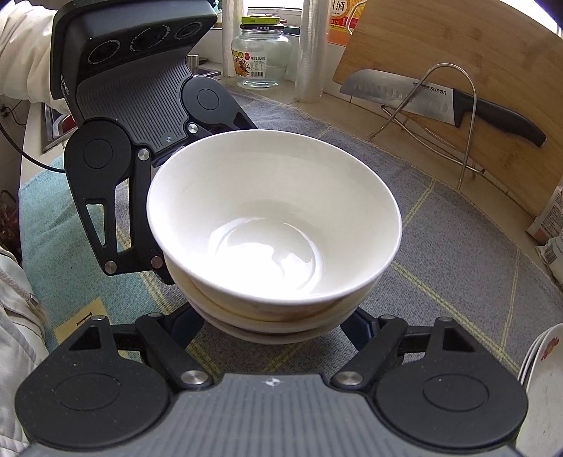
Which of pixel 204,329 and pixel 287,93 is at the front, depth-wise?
pixel 204,329

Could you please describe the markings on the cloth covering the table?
Thin yellowish lines

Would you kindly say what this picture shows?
A black gripper holds a white bowl above a cloth-covered surface, with a knife on a rack, a wooden board and a glass jar in the background.

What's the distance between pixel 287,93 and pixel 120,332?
483mm

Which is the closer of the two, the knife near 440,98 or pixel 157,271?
pixel 157,271

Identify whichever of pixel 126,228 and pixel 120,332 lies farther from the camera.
pixel 126,228

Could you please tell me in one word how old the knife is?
Unknown

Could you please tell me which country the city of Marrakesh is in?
Morocco

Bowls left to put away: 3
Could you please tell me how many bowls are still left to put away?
3 bowls

